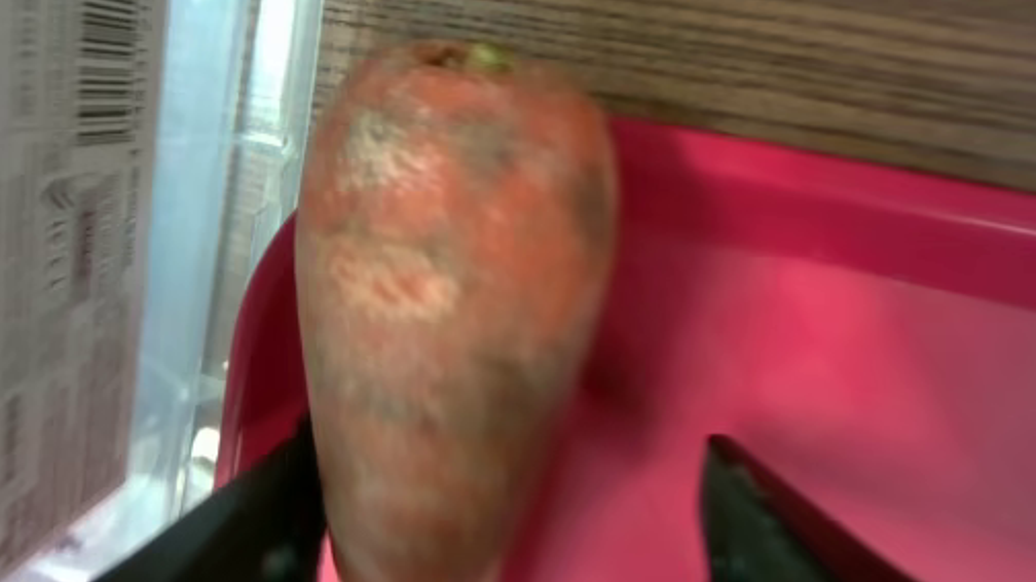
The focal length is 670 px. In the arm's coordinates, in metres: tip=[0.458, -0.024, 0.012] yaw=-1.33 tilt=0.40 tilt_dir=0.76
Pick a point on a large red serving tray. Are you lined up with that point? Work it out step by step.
Large red serving tray: at (899, 323)
Spot straight below the gripper: (508, 470)
Gap right in the picture ≈ 0.056 m
Gap up in the picture ≈ 0.020 m
Picture right, in the arm's axes = (cos(yaw), sin(yaw)) = (cos(-1.33), sin(-1.33)) = (0.238, -0.971)
Picture up, in the arm's axes = (-sin(yaw), cos(yaw)) = (0.971, 0.238)
Move = gap right × picture right + gap up × picture up = 0.056 × (0.238, -0.971) + 0.020 × (0.971, 0.238) = (0.033, -0.050) m
New position = tip + move = (0.458, -0.024) + (0.033, -0.050) = (0.491, -0.074) m
Distance to move = √(0.033² + (-0.050)²) = 0.060 m
Lined up (within 0.02 m)? 0.060 ≥ 0.02, so no
